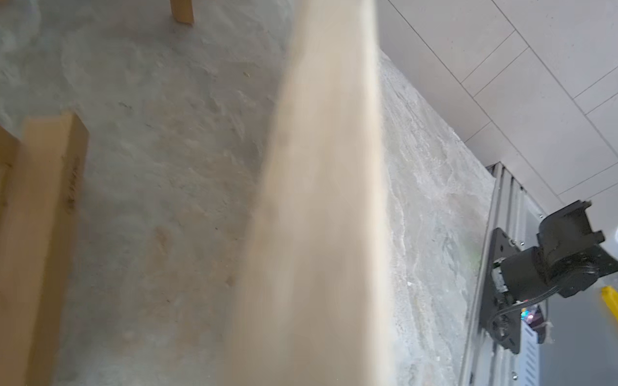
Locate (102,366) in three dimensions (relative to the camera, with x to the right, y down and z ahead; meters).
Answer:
(-0.124, 0.099, 0.205)

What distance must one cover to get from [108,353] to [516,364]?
443 millimetres

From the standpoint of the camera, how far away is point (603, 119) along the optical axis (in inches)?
21.64

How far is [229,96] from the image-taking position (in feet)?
1.202

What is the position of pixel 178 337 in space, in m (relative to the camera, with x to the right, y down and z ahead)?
(-0.089, 0.094, 0.231)

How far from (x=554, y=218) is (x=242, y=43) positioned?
1.487ft

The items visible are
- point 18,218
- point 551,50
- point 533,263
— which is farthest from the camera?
point 551,50

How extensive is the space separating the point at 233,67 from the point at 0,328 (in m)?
0.301

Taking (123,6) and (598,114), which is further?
(598,114)

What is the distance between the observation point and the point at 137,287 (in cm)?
23.6

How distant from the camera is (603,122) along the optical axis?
1.809 ft

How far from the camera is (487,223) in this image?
51.7 cm

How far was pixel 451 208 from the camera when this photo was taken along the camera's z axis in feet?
1.583

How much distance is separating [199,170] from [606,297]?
79.7 centimetres

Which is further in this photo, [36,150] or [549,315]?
[549,315]

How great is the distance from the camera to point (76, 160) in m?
0.234

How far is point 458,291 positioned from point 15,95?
0.462m

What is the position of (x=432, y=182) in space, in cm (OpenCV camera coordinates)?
(19.1, -1.4, 49.0)

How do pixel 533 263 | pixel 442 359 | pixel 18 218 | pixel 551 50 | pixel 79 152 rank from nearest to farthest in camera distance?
pixel 18 218 < pixel 79 152 < pixel 442 359 < pixel 533 263 < pixel 551 50

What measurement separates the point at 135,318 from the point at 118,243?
52 mm

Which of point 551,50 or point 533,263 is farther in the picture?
point 551,50

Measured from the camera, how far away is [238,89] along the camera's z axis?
378 millimetres

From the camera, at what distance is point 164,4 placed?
0.385 metres
